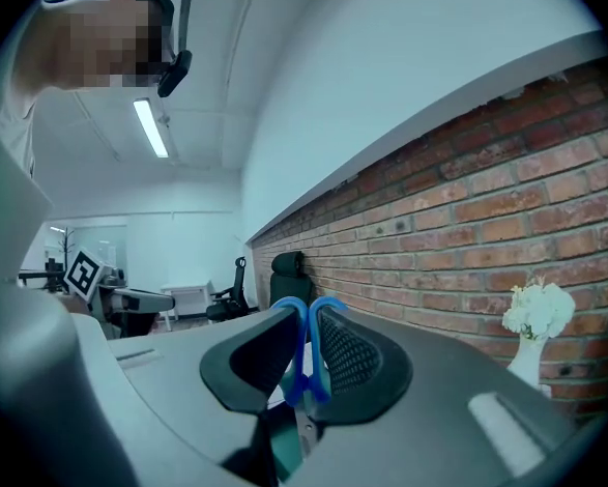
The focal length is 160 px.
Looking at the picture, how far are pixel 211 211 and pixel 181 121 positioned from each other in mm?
1738

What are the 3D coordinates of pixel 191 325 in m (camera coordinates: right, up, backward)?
(-2.043, -1.519, -2.334)

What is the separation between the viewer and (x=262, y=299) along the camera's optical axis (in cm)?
258.4

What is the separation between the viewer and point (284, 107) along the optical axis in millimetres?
876

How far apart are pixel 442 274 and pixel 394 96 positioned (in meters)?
0.481

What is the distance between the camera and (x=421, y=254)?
391 mm

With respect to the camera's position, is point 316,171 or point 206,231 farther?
point 206,231

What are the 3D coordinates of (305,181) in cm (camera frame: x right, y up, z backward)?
(0.4, 28.8, -69.5)

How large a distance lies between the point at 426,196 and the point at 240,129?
2.651 meters

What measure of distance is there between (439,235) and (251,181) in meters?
2.150

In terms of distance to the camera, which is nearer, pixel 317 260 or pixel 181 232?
pixel 317 260

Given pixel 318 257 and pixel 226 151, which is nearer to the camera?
pixel 318 257

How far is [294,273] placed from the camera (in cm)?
96.2

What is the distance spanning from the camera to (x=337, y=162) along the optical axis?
48.7 cm

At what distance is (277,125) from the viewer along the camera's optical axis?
40.23 inches

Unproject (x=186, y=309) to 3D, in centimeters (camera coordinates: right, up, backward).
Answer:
(-225.9, -130.0, -253.1)

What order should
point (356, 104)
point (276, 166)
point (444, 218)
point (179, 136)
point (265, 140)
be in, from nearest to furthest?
1. point (444, 218)
2. point (356, 104)
3. point (276, 166)
4. point (265, 140)
5. point (179, 136)

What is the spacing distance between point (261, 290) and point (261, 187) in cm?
178.4

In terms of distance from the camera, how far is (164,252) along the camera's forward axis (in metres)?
2.446

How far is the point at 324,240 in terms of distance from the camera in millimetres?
827

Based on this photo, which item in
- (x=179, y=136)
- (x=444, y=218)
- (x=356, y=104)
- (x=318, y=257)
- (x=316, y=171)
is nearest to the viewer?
(x=444, y=218)

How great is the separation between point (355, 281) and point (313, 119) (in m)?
0.747

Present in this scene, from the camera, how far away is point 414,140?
34.9 cm
